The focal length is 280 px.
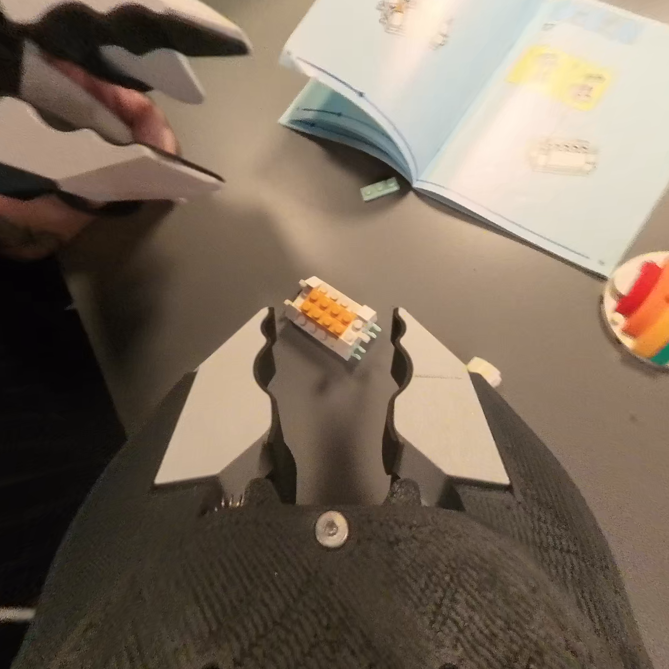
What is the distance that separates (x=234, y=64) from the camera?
238 millimetres

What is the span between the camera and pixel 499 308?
16.6 centimetres

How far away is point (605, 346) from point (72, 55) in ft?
0.947

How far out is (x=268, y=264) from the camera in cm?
19.7

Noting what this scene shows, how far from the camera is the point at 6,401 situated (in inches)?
6.27

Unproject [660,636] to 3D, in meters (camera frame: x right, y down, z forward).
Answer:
(0.148, 0.137, 0.127)

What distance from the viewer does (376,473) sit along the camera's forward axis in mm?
160

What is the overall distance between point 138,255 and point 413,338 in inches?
8.70

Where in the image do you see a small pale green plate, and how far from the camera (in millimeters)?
[380, 189], 190 millimeters

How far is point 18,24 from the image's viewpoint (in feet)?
0.346

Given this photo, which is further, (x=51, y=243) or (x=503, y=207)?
(x=51, y=243)

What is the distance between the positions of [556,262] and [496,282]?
0.118ft

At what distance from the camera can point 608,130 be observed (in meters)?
0.174

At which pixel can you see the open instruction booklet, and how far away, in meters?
(507,127), 0.184 meters

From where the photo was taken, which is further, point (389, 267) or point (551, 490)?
point (389, 267)

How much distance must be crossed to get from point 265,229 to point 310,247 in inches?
1.49

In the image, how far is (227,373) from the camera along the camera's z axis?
0.092 meters

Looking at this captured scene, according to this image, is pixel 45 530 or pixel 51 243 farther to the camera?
pixel 51 243

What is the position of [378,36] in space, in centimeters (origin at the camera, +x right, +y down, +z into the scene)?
(2.5, -17.1, 16.0)
